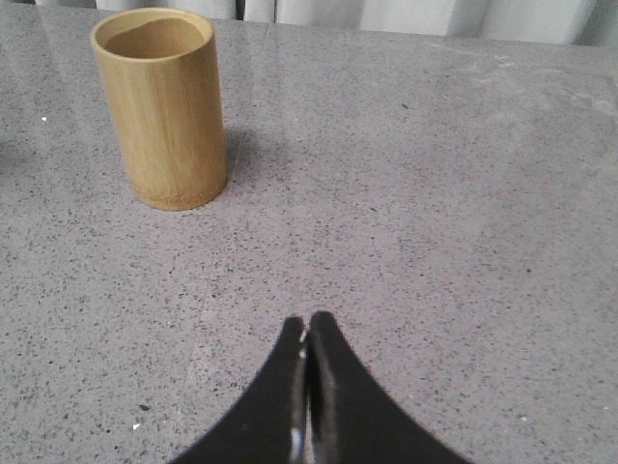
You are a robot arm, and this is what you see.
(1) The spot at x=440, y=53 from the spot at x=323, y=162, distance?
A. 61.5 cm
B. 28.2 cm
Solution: B
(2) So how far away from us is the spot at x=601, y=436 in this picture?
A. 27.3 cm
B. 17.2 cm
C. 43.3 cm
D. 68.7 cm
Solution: A
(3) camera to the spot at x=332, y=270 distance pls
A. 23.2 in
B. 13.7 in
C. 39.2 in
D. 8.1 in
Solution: B
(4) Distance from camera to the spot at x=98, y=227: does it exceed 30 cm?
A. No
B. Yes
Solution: B
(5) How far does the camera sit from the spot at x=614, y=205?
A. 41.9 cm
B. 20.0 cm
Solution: A
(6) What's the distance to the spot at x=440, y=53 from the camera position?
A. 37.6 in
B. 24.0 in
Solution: B
